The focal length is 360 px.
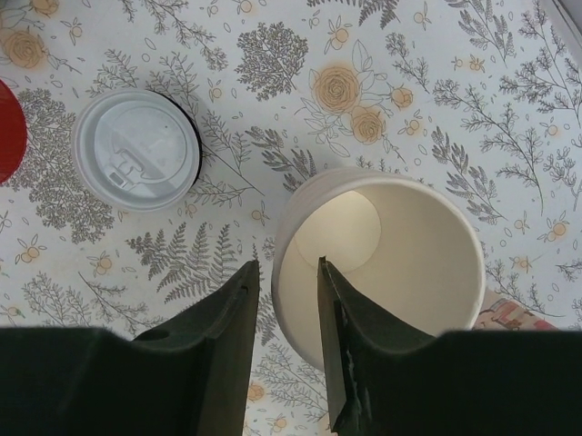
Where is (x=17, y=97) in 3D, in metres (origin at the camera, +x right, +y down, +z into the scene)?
(-0.221, -0.100, 0.285)

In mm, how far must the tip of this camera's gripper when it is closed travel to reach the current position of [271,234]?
171

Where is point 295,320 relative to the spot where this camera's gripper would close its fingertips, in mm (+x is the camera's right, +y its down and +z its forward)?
(3, 25, 10)

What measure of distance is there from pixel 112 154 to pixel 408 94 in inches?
9.77

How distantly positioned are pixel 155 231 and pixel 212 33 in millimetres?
172

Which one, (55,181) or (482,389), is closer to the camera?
(482,389)

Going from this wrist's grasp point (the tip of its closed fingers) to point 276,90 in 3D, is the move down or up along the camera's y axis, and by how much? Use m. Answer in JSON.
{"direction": "up", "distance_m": 0.129}

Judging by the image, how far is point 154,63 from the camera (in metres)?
0.288

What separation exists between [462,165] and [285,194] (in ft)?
0.534

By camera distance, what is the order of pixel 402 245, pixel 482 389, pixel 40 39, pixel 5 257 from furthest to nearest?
pixel 5 257 > pixel 40 39 > pixel 402 245 > pixel 482 389

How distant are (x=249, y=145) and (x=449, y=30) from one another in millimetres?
196

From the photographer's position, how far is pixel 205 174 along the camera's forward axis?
1.005ft

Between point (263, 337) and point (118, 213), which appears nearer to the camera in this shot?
point (118, 213)

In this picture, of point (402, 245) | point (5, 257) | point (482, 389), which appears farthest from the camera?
point (5, 257)

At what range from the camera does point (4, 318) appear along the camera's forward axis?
31.4cm

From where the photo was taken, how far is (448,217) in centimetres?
15.5

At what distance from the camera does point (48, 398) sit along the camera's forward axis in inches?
1.19

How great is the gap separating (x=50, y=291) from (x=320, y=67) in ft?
1.001

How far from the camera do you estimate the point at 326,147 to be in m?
0.310

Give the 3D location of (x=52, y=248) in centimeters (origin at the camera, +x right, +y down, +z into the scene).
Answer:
(-20.7, 2.3, 30.7)

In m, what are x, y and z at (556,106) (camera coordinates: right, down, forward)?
(0.239, -0.104, 0.318)

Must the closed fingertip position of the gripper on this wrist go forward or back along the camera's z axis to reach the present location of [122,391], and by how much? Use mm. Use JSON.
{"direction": "back", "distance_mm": 112}

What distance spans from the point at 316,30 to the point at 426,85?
0.348 feet

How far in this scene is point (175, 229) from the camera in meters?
0.312

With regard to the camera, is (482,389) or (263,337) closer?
(482,389)

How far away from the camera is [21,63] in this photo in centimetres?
28.1

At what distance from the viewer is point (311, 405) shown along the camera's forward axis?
351mm
